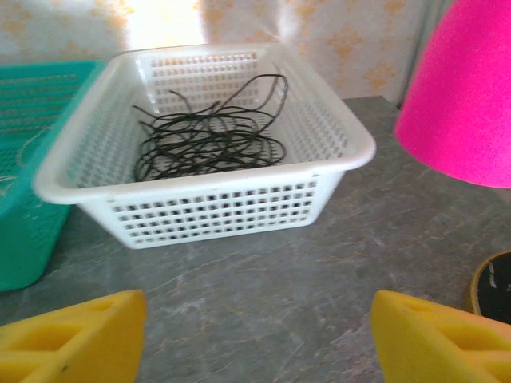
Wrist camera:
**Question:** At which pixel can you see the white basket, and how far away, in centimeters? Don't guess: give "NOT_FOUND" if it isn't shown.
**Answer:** x=215, y=211, 26.4 cm

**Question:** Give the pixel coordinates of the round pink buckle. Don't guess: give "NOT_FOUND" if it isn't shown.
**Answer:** NOT_FOUND

